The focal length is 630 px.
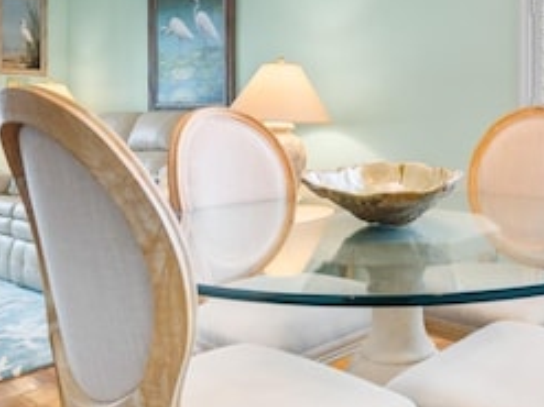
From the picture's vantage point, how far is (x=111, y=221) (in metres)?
0.93

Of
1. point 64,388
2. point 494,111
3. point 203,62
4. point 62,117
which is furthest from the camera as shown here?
point 203,62

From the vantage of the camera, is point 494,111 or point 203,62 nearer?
point 494,111

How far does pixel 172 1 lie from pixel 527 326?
3807 millimetres

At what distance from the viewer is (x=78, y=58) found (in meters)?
5.76

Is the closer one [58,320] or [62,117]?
[62,117]

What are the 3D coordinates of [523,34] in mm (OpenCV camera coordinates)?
(1113, -746, 2577)

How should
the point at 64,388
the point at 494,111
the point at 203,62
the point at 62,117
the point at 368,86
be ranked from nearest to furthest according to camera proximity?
the point at 62,117 → the point at 64,388 → the point at 494,111 → the point at 368,86 → the point at 203,62

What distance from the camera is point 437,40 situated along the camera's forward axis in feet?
9.72

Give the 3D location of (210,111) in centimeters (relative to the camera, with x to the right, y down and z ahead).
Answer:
(-20, -33, 223)

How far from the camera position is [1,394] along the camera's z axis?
2.71 m

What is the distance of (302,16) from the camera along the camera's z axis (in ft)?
12.1

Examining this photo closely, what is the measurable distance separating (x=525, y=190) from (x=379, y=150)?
1.33m

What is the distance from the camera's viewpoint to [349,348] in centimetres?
187

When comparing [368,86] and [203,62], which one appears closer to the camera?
[368,86]

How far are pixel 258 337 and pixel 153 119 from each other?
3.12m

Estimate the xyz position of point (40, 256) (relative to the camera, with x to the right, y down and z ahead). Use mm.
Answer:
(-351, 74, 1104)

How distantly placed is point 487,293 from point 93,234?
0.65 metres

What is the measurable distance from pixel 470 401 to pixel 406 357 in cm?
45

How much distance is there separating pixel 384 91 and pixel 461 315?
174 centimetres

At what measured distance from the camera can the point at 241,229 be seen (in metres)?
1.83

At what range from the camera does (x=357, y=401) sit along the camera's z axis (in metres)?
1.17

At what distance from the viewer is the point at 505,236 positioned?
61.0 inches
